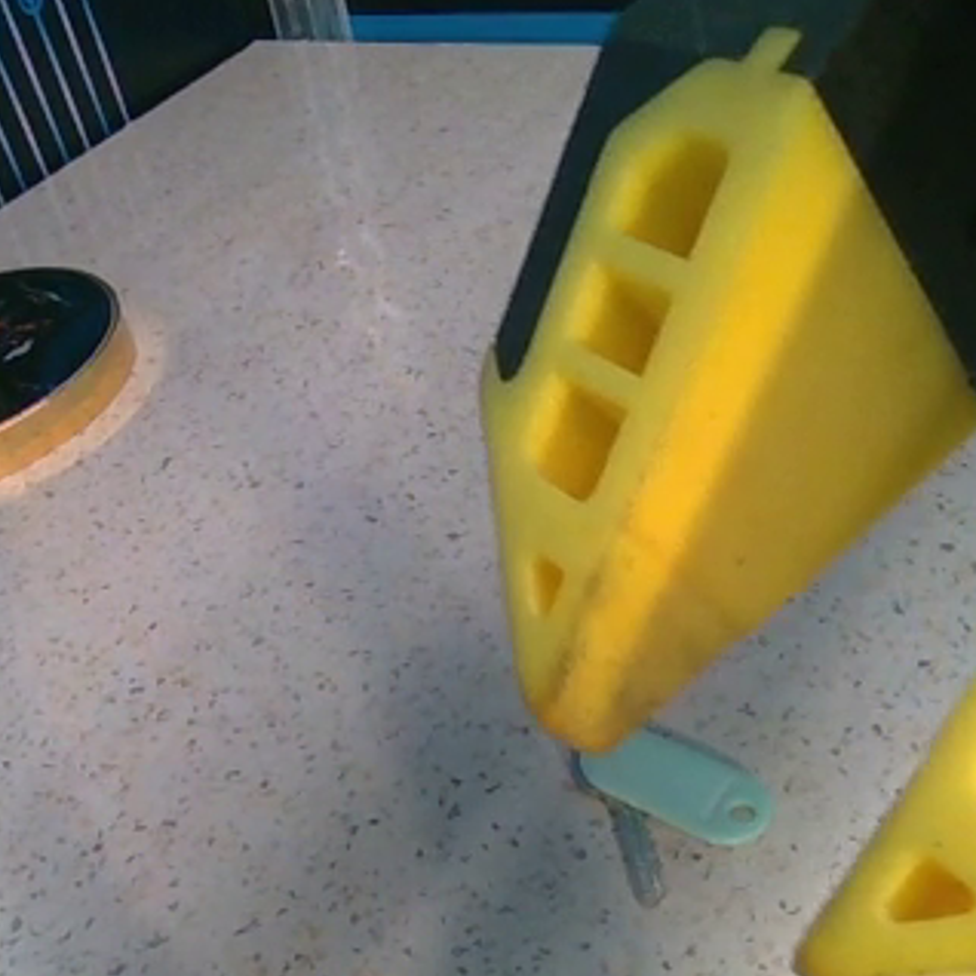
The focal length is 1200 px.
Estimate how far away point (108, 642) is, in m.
0.39
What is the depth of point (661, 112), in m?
0.11
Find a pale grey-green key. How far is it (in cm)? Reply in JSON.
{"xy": [673, 790], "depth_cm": 29.3}
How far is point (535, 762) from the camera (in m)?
0.31
